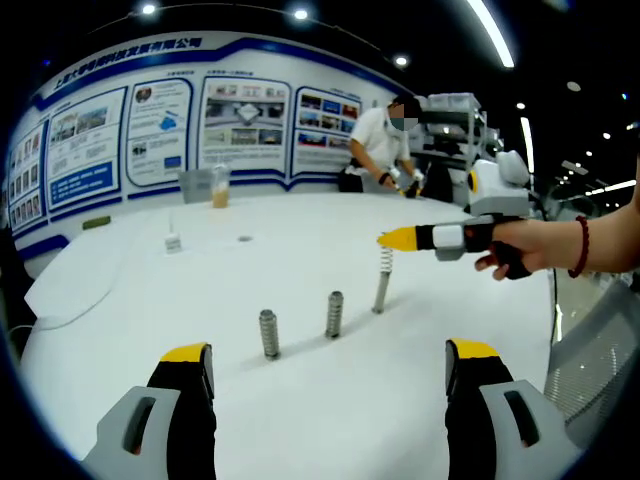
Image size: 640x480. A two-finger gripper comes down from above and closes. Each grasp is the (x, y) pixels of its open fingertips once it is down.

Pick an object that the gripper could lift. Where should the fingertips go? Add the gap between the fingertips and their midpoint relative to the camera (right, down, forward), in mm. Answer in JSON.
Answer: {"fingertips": [[318, 327], [347, 308]], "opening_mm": 47, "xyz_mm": [9, 76, 215]}

